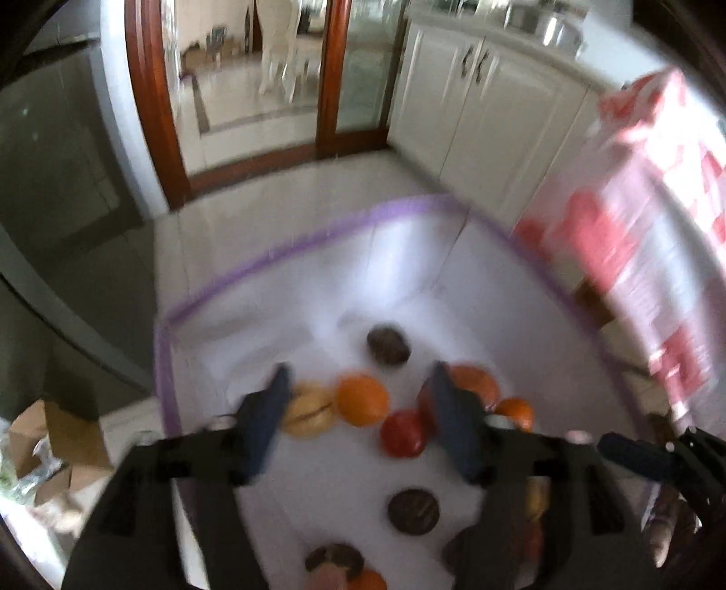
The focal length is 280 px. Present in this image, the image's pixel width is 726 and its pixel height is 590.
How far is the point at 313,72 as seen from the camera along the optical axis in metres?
0.978

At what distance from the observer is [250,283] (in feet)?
0.505

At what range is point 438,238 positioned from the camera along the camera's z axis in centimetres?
22.9

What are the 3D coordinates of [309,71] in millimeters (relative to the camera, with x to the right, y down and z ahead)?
(-248, -1068, 981)

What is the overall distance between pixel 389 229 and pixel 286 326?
105mm

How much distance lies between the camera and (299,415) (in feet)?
0.574

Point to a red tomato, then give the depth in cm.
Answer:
(404, 434), 18.5 cm

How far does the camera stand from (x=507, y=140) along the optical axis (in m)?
0.688

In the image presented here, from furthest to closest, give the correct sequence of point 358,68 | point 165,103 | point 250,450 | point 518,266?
point 358,68 > point 165,103 > point 518,266 > point 250,450

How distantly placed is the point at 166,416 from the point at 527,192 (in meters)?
0.941

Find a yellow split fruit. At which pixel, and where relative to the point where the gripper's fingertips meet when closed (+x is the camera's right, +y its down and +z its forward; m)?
(309, 410), offset (-0.035, 0.041, 0.047)

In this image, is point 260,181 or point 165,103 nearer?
point 165,103

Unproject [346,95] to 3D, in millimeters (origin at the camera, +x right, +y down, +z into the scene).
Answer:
(-72, -940, 1051)

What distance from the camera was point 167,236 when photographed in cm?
85.5

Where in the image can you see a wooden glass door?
(254, 91)

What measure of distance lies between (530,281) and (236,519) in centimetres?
22.6

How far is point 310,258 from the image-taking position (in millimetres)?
175

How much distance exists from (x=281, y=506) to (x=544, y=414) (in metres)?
0.244

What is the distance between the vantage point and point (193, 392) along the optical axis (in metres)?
0.135

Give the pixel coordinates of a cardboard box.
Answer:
[50, 449]

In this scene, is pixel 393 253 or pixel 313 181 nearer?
pixel 393 253
